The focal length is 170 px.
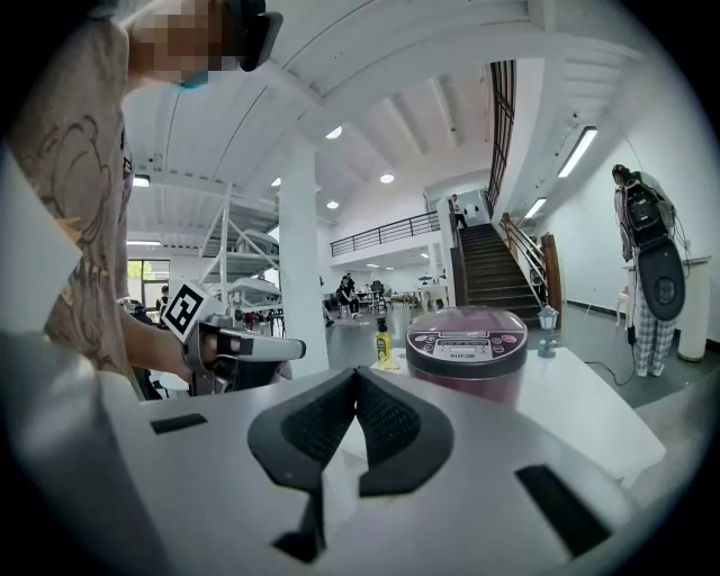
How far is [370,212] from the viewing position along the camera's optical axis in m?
7.784

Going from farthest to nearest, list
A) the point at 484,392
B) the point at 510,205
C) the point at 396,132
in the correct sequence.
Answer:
1. the point at 396,132
2. the point at 510,205
3. the point at 484,392

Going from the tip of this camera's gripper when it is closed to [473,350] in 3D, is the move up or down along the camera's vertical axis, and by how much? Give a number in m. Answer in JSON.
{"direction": "down", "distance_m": 0.045}

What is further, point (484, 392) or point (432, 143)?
point (432, 143)

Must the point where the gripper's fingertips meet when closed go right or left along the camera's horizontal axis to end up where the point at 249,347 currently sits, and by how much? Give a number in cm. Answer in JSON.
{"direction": "left", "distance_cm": 11.4}

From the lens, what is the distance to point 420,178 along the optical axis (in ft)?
20.749

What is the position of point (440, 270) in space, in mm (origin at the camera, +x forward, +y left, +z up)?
(5990, -3047, 547)

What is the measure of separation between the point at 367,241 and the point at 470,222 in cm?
487.5

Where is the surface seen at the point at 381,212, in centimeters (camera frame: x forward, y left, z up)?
(748.0, -106.4, 339.2)

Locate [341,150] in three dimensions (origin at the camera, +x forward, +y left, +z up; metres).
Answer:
(5.312, 0.648, 5.004)

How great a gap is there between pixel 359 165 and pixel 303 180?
6.450m

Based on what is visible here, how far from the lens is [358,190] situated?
8.011 meters

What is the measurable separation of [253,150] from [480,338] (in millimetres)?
2649

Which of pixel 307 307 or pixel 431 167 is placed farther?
pixel 431 167

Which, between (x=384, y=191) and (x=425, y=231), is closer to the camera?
(x=425, y=231)

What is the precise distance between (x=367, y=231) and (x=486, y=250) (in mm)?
5223

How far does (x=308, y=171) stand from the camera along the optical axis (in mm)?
1406

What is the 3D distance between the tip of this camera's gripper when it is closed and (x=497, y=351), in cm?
23.1

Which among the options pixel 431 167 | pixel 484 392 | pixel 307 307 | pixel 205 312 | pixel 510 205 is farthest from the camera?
pixel 431 167

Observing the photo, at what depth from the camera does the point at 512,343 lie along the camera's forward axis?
0.200m

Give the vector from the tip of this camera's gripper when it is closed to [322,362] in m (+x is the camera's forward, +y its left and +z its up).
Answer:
(1.275, 0.311, -0.621)

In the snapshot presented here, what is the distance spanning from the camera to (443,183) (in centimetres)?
598.8

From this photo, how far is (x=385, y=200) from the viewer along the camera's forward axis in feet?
24.063

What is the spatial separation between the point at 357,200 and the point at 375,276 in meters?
4.040

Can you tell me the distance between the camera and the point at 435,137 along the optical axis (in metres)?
4.998

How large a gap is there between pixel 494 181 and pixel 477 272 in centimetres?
284.4

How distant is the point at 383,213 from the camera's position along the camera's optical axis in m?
7.450
